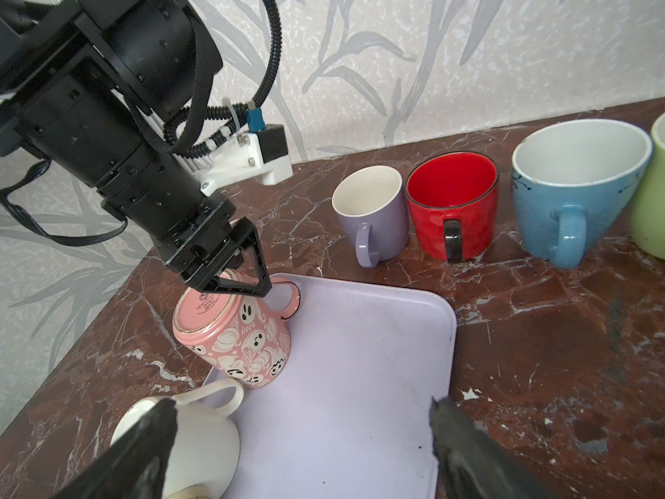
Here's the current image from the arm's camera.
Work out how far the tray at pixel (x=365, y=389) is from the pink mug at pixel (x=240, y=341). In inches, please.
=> 5.2
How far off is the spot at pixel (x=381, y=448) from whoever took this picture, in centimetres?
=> 25.2
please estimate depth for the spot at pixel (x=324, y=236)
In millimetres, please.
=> 458
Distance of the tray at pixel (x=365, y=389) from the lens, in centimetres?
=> 28.8
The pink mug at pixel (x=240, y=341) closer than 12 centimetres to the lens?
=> No.
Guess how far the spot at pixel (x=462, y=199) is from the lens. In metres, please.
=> 0.366
